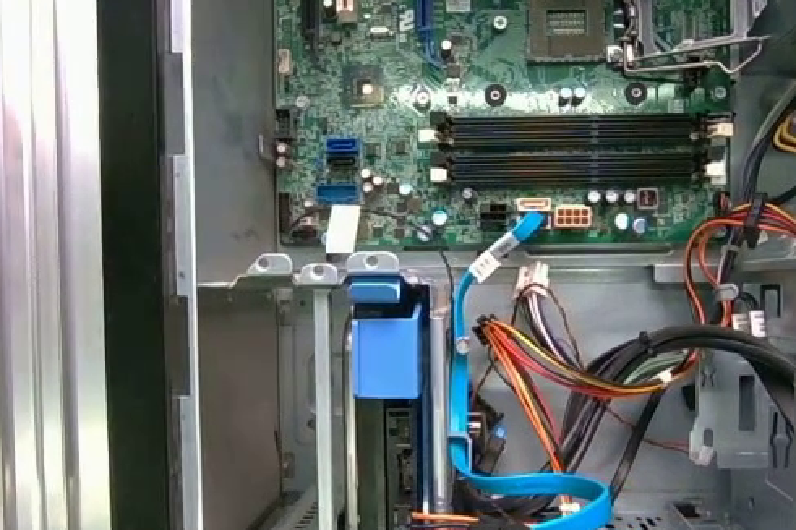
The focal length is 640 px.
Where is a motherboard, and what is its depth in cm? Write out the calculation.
Location: (461, 88)
Edge pixels: (278, 76), (728, 76)
Apparent span = 728 − 278 = 450 px
True span ≈ 24.1 cm
Distance from the camera = focal length × true span / apparent span = 640 × 24.1 / 450 = 34.3 cm
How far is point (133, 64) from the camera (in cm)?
19.4
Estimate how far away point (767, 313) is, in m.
0.301
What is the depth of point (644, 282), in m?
0.354
